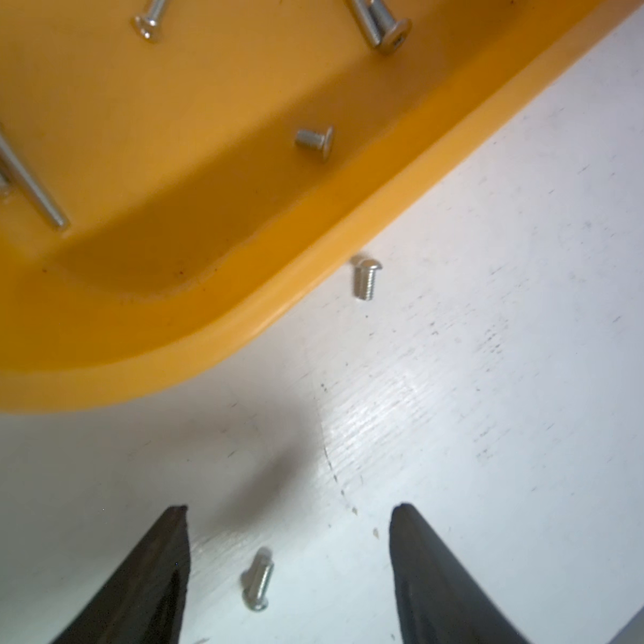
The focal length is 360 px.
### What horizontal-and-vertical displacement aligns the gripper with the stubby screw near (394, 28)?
0.035m right; 0.116m up.

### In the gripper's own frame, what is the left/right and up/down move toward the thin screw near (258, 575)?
0.012m left; 0.040m down.

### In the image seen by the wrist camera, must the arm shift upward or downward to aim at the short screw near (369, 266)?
Up.

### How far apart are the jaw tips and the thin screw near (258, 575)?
0.043m.

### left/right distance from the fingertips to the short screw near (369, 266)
0.026m right.

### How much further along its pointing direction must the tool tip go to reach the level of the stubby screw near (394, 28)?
0.093m.

